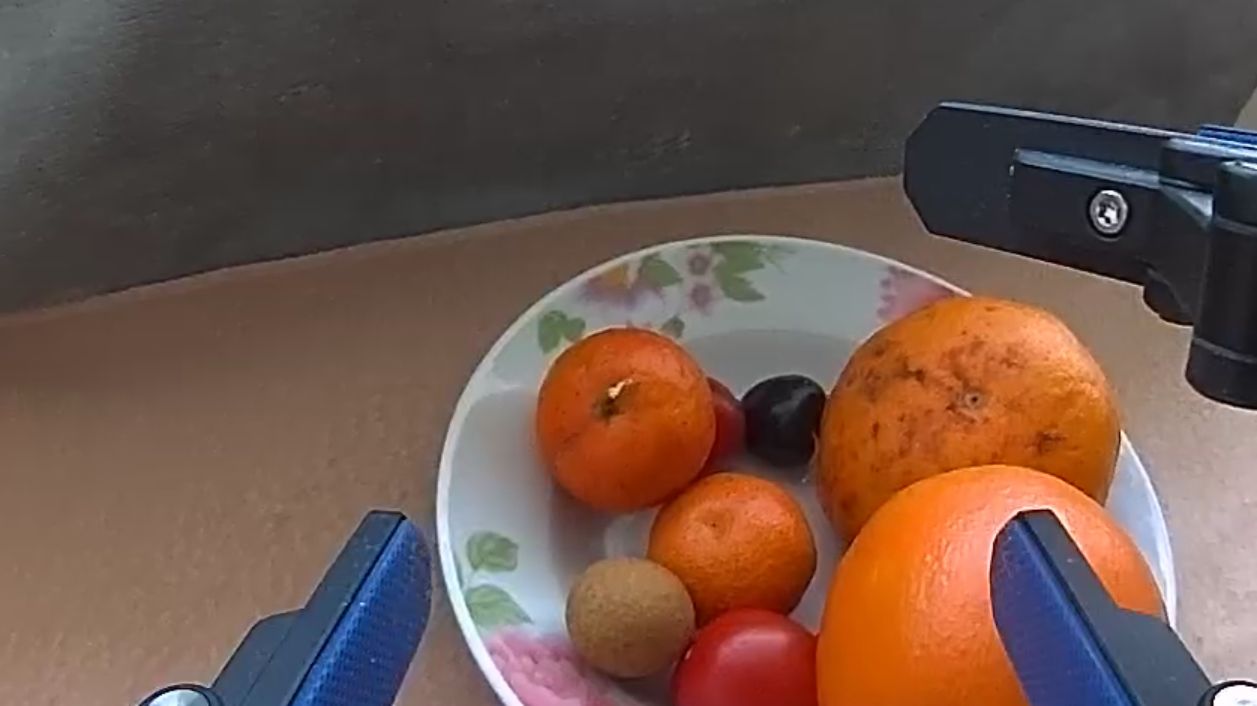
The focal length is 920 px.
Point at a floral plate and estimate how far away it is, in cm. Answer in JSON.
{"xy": [758, 308], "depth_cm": 26.3}
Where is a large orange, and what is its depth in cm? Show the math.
Location: (966, 382)
Opposite edges: (819, 431), (1108, 386)
Apparent size = sqrt((1108 - 819)**2 + (431 - 386)**2) = 292 px
Actual size ~ 6.9 cm
Depth = focal length * actual size / apparent size = 920 * 6.9 / 292 = 21.7 cm
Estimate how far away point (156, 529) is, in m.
0.190
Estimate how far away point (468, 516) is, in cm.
18.6
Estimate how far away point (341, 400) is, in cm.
23.1
